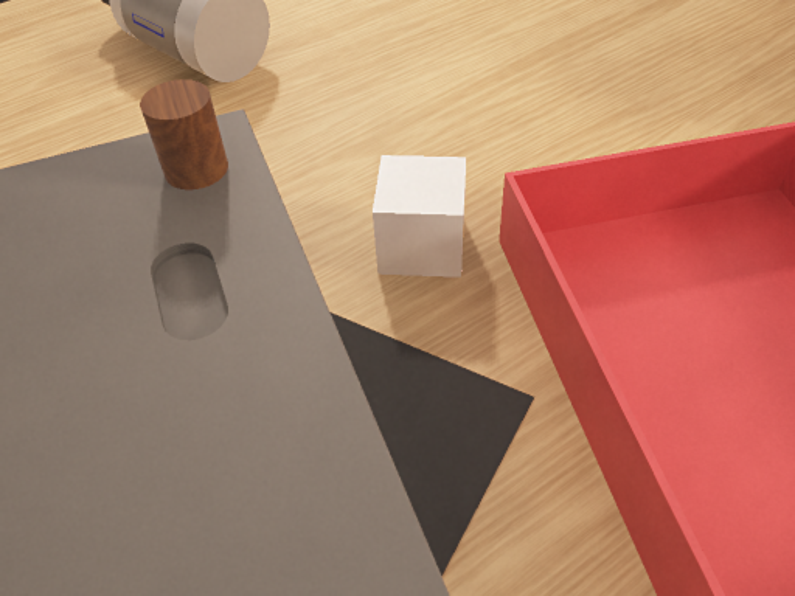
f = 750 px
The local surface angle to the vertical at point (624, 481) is 0 degrees.
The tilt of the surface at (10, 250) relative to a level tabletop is 0 degrees.
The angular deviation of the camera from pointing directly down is 41 degrees.
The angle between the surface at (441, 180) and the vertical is 90 degrees.
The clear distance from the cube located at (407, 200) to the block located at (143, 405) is 3.4 cm.
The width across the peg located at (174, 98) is 2.0 cm.
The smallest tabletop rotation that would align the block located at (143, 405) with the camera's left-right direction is 69 degrees.
